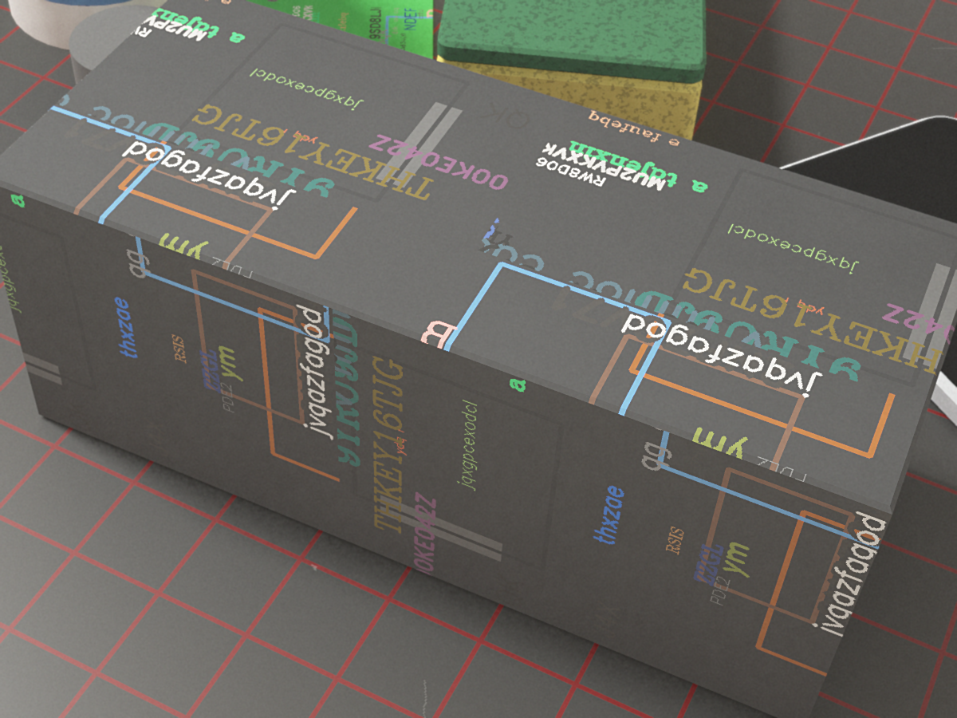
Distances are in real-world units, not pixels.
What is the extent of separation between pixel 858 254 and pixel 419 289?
8.0 cm

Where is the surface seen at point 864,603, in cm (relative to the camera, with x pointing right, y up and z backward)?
(7.8, -4.9, -30.3)

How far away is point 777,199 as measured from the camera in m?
0.281

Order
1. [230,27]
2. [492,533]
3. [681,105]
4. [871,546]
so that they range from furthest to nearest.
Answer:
[681,105] → [230,27] → [492,533] → [871,546]

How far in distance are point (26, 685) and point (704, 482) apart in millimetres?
134

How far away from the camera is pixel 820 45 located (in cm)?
43.3

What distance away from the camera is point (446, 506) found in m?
0.283

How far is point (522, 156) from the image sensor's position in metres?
0.286

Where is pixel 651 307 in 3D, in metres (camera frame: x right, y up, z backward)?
(0.030, 0.009, -0.260)

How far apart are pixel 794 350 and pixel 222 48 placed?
132 mm

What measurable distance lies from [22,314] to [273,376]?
0.059 m

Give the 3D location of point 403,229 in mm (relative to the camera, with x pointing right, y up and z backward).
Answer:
(-13, 23, -271)

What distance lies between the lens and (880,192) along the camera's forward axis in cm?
37.7

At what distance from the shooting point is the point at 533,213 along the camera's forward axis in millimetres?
276

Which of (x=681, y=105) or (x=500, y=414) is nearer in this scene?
(x=500, y=414)

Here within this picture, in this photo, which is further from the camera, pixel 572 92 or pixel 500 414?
pixel 572 92

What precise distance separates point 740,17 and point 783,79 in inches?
1.19

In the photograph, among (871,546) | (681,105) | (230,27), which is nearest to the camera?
(871,546)

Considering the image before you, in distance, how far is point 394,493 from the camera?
288mm

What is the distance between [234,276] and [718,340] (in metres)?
0.085

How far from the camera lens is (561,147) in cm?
28.9

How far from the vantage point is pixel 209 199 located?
0.274 m
